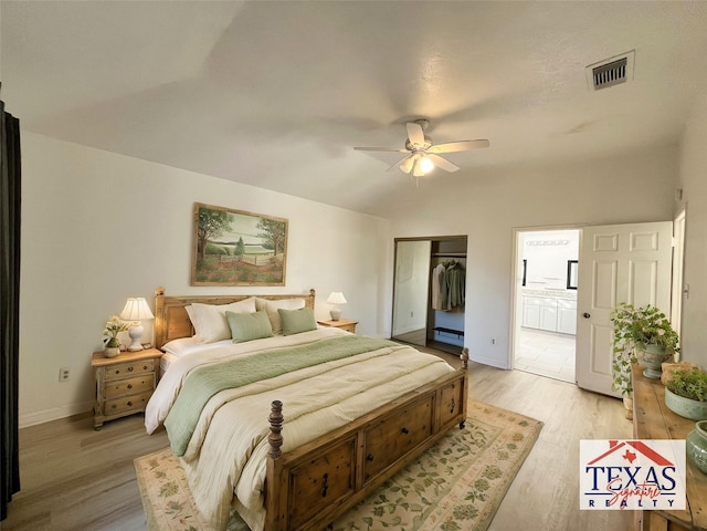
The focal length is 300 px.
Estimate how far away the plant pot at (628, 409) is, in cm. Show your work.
Endpoints: (627, 395), (629, 420)
Real span ≈ 25.3 cm
Span in the image = √((629 − 627)² + (420 − 395)²) = 25 px
Distance = focal length × real span / span in the image = 300 × 25.3 / 25 = 303.6 cm
